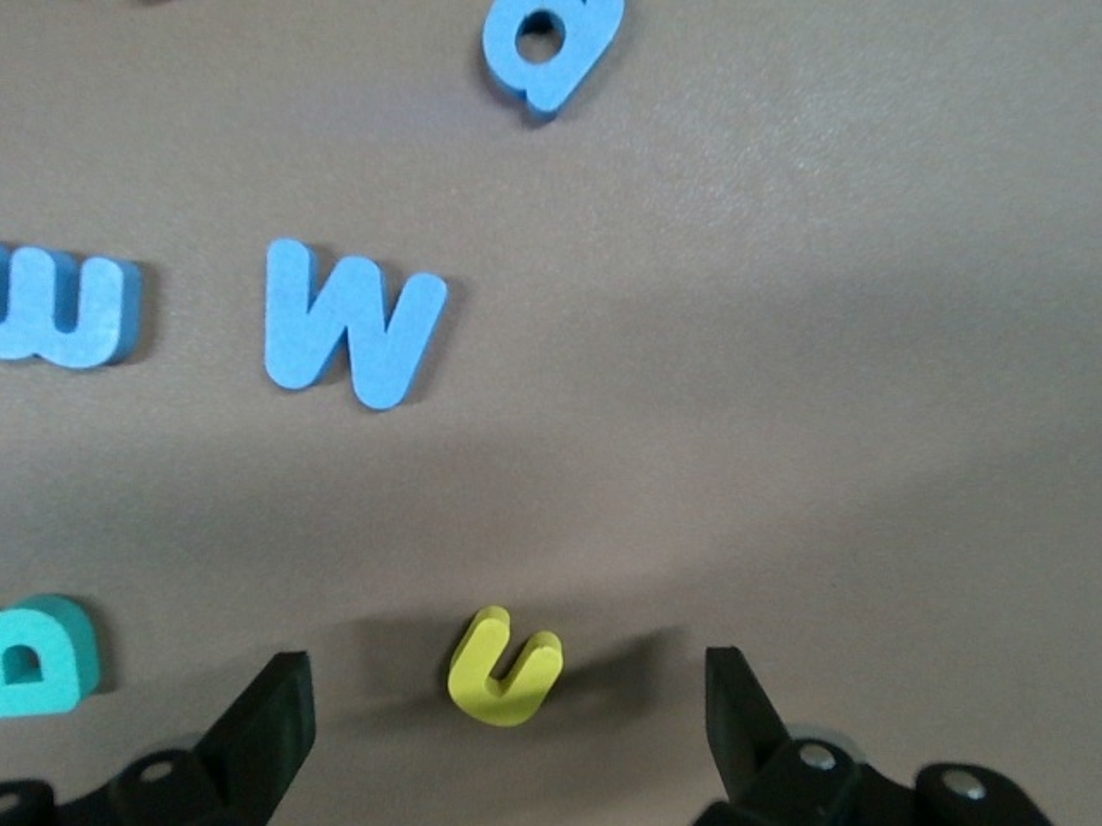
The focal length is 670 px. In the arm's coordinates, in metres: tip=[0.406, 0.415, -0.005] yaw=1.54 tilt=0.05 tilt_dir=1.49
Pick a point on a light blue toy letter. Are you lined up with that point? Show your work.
Light blue toy letter: at (312, 322)
Spot straight below the gripper: (511, 658)
Error right in the image ≈ -0.041 m
Error up in the image ≈ 0.083 m
Image right, in the arm's axes = (cos(yaw), sin(yaw)) = (cos(1.54), sin(1.54)) = (0.031, 1.000)
Image up, in the arm's axes = (-sin(yaw), cos(yaw)) = (-1.000, 0.031)
Move = error right × image right + error up × image up = -0.041 × (0.031, 1.000) + 0.083 × (-1.000, 0.031) = (-0.084, -0.038) m
Goal = tip + move = (0.406, 0.415) + (-0.084, -0.038) = (0.322, 0.377) m
Length of the move = √((-0.084)² + (-0.038)²) = 0.092 m
Lined up (within 0.02 m)? 0.092 ≥ 0.02, so no
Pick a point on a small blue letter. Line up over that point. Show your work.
Small blue letter: at (71, 319)
Spot straight below the gripper: (511, 658)
Error right in the image ≈ -0.093 m
Error up in the image ≈ 0.084 m
Image right, in the arm's axes = (cos(yaw), sin(yaw)) = (cos(1.54), sin(1.54)) = (0.031, 1.000)
Image up, in the arm's axes = (-sin(yaw), cos(yaw)) = (-1.000, 0.031)
Move = error right × image right + error up × image up = -0.093 × (0.031, 1.000) + 0.084 × (-1.000, 0.031) = (-0.087, -0.090) m
Goal = tip + move = (0.406, 0.415) + (-0.087, -0.090) = (0.319, 0.325) m
Length of the move = √((-0.087)² + (-0.090)²) = 0.125 m
Lined up to begin with (within 0.02 m)? 0.125 ≥ 0.02, so no
